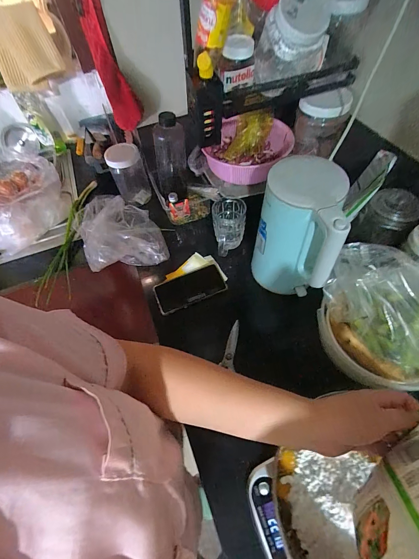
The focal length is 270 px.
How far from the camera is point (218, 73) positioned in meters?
0.490

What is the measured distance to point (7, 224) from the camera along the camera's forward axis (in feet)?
2.184

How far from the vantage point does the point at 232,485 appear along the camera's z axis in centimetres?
102.9

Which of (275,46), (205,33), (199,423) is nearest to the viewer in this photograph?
(199,423)

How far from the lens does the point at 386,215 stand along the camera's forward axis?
1.757 feet

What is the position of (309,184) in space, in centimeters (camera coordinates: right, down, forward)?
(16.3, -15.4, 43.7)

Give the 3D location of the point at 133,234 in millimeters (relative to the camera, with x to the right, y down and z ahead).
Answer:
(-190, -113, 677)

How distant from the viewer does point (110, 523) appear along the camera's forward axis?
16.3 cm

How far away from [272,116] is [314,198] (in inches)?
13.57

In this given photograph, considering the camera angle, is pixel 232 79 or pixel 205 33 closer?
pixel 205 33

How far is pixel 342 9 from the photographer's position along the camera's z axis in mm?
450

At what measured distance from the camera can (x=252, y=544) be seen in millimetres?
982

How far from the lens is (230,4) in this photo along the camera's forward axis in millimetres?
384

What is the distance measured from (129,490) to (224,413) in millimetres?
139

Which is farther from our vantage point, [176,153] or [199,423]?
[176,153]

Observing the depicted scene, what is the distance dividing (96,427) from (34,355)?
6.9 centimetres

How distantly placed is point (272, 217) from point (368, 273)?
0.600ft

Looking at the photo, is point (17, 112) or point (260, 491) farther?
point (17, 112)

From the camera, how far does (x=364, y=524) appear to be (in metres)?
0.249

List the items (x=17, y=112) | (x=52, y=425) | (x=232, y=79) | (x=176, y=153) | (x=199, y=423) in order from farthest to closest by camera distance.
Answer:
1. (x=17, y=112)
2. (x=176, y=153)
3. (x=232, y=79)
4. (x=199, y=423)
5. (x=52, y=425)

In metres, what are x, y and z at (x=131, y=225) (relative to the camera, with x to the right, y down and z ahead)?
(-0.210, -0.146, 0.722)

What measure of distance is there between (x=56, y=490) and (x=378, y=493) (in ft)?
0.935

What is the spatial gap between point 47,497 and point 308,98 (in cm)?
73.4
